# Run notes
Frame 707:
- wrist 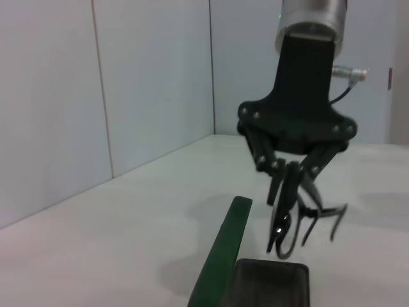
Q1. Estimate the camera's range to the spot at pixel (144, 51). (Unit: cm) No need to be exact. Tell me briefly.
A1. Depth: 70 cm.

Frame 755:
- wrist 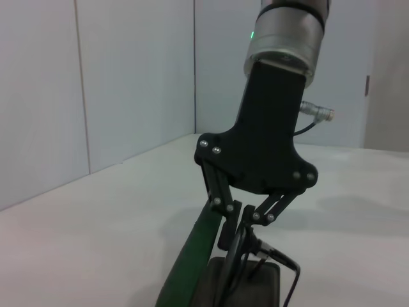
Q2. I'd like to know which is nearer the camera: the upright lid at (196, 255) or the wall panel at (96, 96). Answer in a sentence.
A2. The nearer one is the upright lid.

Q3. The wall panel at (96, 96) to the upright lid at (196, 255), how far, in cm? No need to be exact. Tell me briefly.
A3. Somewhere around 45 cm.

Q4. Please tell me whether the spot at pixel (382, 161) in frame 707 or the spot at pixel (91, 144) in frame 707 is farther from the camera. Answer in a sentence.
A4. The spot at pixel (382, 161) in frame 707 lies farther out.

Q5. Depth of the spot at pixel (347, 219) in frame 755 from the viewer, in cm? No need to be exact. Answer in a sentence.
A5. Its depth is about 49 cm.

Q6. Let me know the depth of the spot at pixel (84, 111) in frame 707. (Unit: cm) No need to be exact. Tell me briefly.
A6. About 58 cm from the camera.

